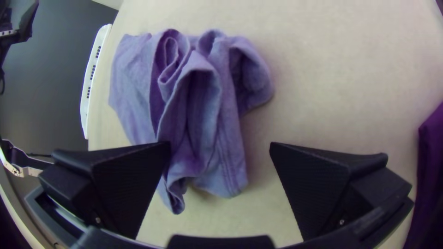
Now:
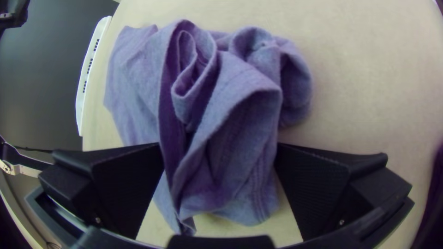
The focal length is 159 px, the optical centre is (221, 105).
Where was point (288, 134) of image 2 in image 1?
[256, 115]
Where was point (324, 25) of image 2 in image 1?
[286, 21]
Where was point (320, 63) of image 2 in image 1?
[281, 54]
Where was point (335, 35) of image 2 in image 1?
[296, 28]
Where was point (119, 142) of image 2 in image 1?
[123, 138]
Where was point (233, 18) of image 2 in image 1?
[213, 24]
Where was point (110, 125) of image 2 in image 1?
[114, 124]
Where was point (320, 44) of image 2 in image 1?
[281, 38]
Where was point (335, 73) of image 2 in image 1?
[295, 60]
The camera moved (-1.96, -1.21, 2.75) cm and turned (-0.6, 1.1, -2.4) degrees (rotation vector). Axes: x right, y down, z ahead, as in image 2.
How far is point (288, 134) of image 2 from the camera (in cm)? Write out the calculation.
In image 1: (256, 115)
Lens distortion: too large to triangulate
Estimated depth ≈ 10.0 cm
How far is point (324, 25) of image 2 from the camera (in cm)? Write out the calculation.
In image 1: (286, 21)
Lens distortion: too large to triangulate
Estimated depth ≈ 8.9 cm
